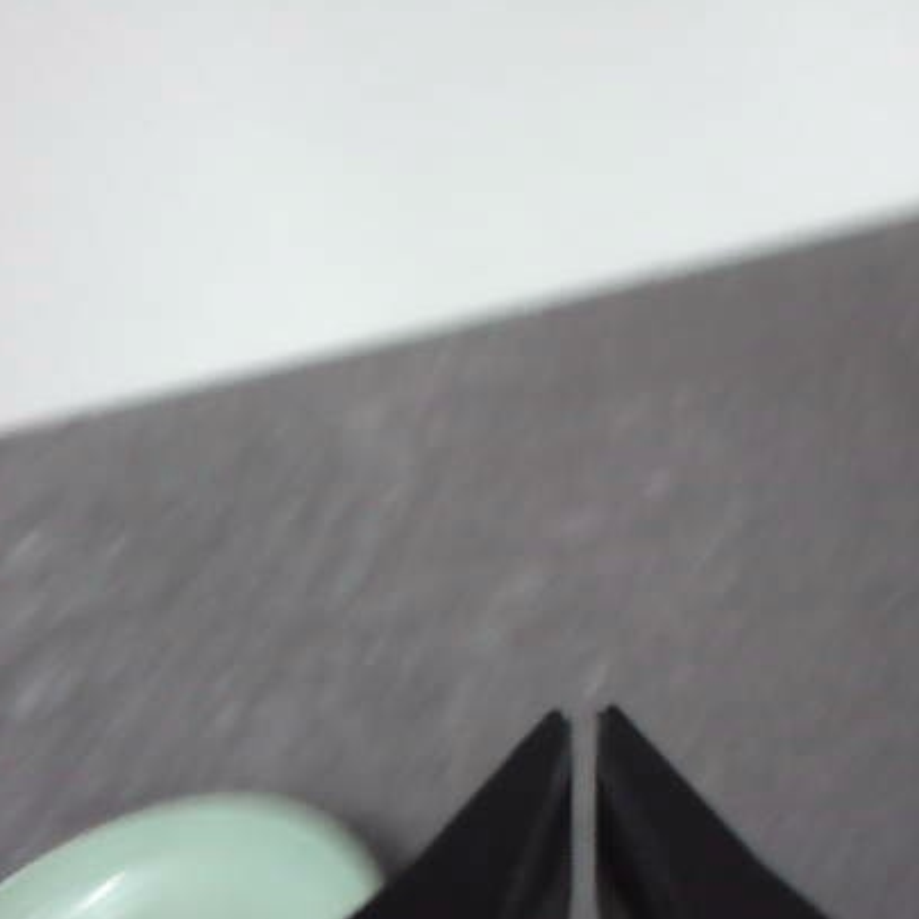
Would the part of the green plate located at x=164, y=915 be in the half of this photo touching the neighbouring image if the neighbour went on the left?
yes

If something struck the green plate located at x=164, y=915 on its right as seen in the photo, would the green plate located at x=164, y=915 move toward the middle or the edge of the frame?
the edge

